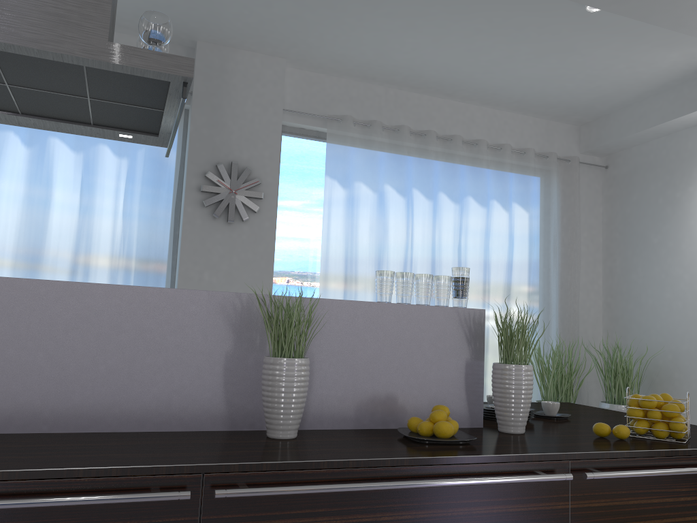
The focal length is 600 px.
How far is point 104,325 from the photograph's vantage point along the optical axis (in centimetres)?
185

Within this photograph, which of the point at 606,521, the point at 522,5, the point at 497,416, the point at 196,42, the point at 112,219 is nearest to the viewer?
the point at 606,521

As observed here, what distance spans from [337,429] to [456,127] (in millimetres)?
4436

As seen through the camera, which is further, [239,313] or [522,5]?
[522,5]

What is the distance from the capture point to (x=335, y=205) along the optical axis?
5335 mm

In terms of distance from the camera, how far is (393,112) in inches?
224

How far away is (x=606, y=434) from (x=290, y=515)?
124 cm

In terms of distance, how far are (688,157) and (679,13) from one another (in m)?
2.25

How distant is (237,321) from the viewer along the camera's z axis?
6.54 feet

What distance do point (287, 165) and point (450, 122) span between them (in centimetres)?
170

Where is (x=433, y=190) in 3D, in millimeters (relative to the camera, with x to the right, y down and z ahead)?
(793, -666, 5652)

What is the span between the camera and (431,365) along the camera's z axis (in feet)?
7.32

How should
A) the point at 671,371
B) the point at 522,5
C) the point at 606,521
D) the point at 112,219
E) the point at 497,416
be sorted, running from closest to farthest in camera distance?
1. the point at 606,521
2. the point at 497,416
3. the point at 522,5
4. the point at 112,219
5. the point at 671,371

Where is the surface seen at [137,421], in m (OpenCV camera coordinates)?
(-0.65, 0.49, 1.85)

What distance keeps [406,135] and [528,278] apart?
6.07 feet

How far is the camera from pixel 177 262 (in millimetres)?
4919

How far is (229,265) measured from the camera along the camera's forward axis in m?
4.87

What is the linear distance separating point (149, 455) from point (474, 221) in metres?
4.71

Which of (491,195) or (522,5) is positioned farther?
(491,195)

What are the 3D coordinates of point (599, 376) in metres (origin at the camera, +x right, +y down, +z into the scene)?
(2.61, 1.20, 6.27)

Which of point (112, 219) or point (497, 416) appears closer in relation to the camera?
point (497, 416)

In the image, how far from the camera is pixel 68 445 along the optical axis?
1.60 m

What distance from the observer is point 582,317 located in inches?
247
